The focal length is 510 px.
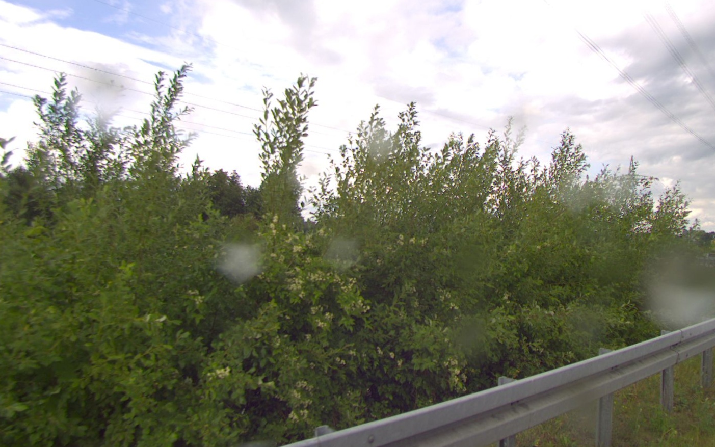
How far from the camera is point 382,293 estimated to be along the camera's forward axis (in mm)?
5147

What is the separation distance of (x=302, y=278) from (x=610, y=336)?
6.24 m

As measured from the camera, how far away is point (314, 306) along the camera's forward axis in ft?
14.5

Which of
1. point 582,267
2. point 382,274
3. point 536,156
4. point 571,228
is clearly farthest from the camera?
point 536,156

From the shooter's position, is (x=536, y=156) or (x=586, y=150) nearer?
(x=536, y=156)

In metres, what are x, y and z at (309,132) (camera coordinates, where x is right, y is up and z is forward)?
(-0.39, 0.72, 4.23)

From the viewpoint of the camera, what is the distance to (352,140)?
8.17 meters

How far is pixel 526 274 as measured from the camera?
5.94 m

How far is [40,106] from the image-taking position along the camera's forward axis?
6.19 m

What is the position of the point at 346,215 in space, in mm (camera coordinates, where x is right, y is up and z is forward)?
(-107, 73, 5087)

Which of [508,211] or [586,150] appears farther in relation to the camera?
[586,150]

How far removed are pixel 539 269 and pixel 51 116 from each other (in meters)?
6.08

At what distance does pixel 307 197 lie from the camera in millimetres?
4621

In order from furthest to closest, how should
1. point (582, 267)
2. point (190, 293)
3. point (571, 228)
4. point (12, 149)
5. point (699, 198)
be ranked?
point (699, 198)
point (582, 267)
point (571, 228)
point (190, 293)
point (12, 149)

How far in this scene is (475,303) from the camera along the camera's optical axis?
6.11 meters

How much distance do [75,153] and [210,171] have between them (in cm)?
154

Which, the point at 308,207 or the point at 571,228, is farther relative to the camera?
the point at 571,228

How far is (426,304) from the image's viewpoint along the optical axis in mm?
5851

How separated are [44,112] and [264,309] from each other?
13.2ft

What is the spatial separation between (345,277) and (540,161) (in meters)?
5.10

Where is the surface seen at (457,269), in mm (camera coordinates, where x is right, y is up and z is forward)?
(1259, -555, 6275)

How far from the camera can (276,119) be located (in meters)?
4.25

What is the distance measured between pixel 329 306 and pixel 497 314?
89.5 inches
